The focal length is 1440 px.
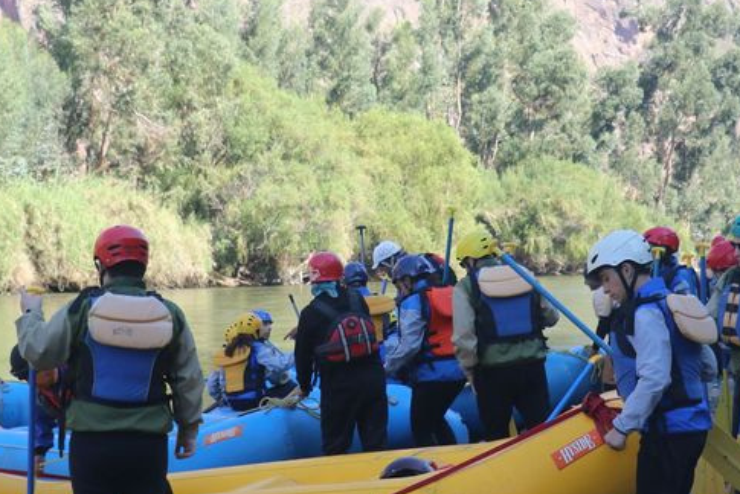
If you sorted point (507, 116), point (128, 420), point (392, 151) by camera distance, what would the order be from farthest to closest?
point (507, 116) > point (392, 151) > point (128, 420)

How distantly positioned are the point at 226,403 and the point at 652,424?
4.64 metres

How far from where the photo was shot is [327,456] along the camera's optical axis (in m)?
7.89

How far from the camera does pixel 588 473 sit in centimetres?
636

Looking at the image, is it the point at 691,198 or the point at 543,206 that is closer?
the point at 543,206

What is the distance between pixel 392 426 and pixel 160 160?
38738 mm

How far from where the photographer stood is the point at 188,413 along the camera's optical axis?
20.3 feet

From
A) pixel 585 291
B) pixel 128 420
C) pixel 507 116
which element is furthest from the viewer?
pixel 507 116

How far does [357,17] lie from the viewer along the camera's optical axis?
71.0 metres

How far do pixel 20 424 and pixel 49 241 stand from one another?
90.3 feet

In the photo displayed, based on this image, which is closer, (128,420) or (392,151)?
(128,420)

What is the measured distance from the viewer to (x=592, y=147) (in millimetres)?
72147

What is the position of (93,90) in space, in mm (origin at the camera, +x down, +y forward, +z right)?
(-5920, 54531, -10450)

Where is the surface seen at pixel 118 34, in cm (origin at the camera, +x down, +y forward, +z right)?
(-791, 5354, -936)

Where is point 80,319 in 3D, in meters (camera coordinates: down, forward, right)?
(0.30, 5.99, -1.20)

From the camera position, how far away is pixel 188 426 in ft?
20.5

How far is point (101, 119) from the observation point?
54.5 metres

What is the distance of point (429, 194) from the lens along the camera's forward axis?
50235 mm

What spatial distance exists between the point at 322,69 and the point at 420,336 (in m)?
62.2

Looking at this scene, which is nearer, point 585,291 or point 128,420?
point 128,420

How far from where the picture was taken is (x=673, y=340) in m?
5.66

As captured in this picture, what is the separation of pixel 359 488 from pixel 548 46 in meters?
67.5

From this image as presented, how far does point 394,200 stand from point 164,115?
27.6 feet
